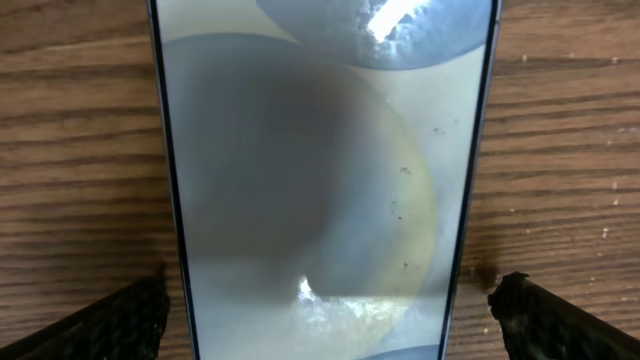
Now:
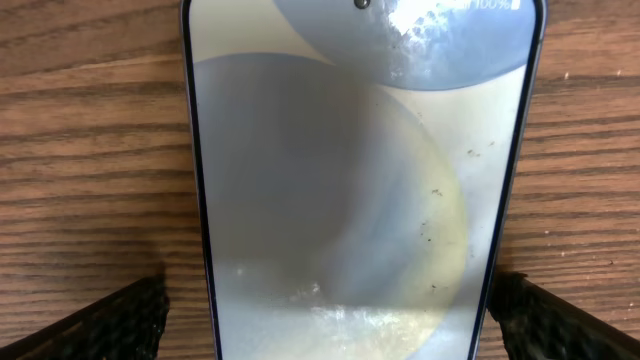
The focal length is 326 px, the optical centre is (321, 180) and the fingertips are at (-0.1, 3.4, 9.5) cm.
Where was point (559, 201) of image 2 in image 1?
[523, 180]
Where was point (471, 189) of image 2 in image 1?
[438, 167]
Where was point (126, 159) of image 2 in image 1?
[96, 144]
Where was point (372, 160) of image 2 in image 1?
[344, 140]
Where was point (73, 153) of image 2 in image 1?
[39, 138]
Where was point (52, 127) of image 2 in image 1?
[16, 111]
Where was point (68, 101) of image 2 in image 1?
[33, 84]
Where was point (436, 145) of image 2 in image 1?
[404, 124]
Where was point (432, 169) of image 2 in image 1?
[401, 148]
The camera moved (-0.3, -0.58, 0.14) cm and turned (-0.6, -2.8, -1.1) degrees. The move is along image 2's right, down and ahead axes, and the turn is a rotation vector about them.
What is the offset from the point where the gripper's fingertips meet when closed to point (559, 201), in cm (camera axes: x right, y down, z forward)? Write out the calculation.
In image 1: (523, 180)
Lens distortion: small
Without the rotation = (523, 180) rotated by (0.6, 2.8, 1.1) degrees = (546, 181)
Disparity in y = 181 - 201 = -20 px
Pixels from centre = 181 - 180 = 1 px
Depth = (focal length * move down - pixels from centre * move ahead) / disparity = (326 * (-0.58) - 1 * 0.14) / (-20) = (-189.08 - 0.14) / (-20) = -189.22 / (-20) = 9.5 cm
Right of the camera = (x - centre x) * depth / focal length = (559 - 321) * 9.5 / 326 = 6.9 cm
Down from the camera = (y - centre y) * depth / focal length = (201 - 180) * 9.5 / 326 = 0.6 cm
Offset = (right, down, depth) - fingertips = (6.9, 0.6, 9.5) - (-0.1, 3.4, 9.5) = (7.0, -2.8, 0.0) cm
Would the fingertips close on that exact spot? no
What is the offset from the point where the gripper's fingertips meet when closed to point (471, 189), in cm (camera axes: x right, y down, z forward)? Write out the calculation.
In image 1: (438, 167)
Lens distortion: small
Without the rotation = (438, 167) rotated by (0.6, 2.8, 1.1) degrees = (457, 166)
Disparity in y = 166 - 189 = -23 px
Pixels from centre = 166 - 180 = -14 px
Depth = (focal length * move down - pixels from centre * move ahead) / disparity = (326 * (-0.58) - (-14) * 0.14) / (-23) = (-189.08 - (-1.96)) / (-23) = -187.12 / (-23) = 8.1 cm
Right of the camera = (x - centre x) * depth / focal length = (471 - 321) * 8.1 / 326 = 3.7 cm
Down from the camera = (y - centre y) * depth / focal length = (189 - 180) * 8.1 / 326 = 0.2 cm
Offset = (right, down, depth) - fingertips = (3.7, 0.2, 8.1) - (-0.1, 3.4, 9.5) = (3.8, -3.2, -1.4) cm
Would the fingertips close on that exact spot? no
